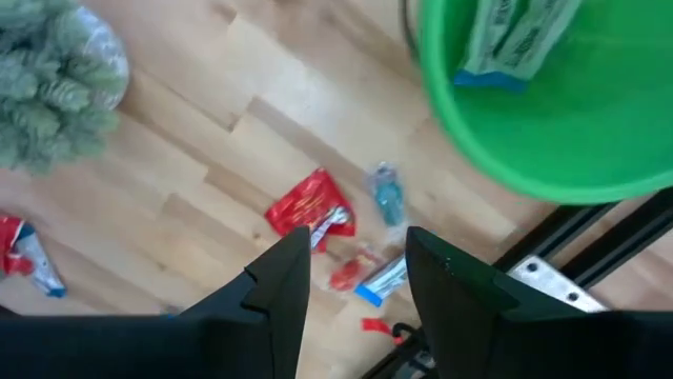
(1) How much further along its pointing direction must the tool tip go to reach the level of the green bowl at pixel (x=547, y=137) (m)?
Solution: 0.106 metres
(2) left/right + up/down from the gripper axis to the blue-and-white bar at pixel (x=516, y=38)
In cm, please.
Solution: Right 11.6 centimetres, up 6.9 centimetres
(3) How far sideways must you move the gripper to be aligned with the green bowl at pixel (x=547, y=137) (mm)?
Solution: Right 116 millimetres
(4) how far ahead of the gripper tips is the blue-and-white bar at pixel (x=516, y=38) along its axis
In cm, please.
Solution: 16.4 centimetres
